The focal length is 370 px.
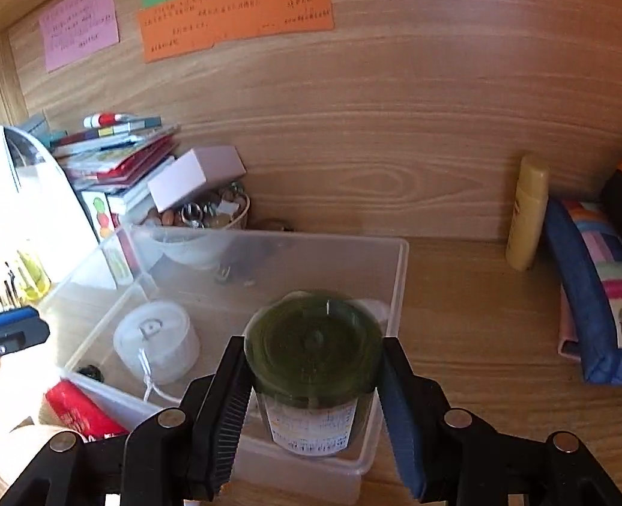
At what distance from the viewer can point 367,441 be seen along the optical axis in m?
0.133

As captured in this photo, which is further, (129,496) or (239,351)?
(239,351)

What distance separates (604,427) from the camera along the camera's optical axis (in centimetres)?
16.6

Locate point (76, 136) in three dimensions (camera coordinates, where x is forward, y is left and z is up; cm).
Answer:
(35.6, 27.5, 13.7)

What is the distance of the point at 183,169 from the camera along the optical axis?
0.321 metres

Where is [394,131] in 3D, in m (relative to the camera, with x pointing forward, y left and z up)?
(0.320, -0.076, 0.111)

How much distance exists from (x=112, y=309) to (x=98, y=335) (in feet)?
0.097

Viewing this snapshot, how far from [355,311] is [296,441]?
50mm

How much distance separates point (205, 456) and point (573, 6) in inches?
14.51

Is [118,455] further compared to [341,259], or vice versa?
[341,259]

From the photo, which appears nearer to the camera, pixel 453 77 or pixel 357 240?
pixel 357 240

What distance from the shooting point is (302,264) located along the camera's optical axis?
0.277 meters

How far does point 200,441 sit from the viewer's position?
0.070m

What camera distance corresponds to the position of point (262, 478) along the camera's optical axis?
177mm

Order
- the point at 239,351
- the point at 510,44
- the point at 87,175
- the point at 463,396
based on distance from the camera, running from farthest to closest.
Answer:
the point at 87,175 → the point at 510,44 → the point at 463,396 → the point at 239,351

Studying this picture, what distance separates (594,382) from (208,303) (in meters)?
0.310

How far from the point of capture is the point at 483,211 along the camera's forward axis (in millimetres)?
337

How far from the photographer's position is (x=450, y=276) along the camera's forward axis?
1.043 ft

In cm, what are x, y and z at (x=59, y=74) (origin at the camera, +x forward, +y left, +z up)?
(36.6, 33.3, 23.7)

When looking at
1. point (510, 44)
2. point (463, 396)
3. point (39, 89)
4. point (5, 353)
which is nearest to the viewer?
point (5, 353)

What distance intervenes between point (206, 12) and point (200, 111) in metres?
0.107

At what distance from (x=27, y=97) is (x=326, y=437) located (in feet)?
1.936

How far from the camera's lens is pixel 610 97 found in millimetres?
227
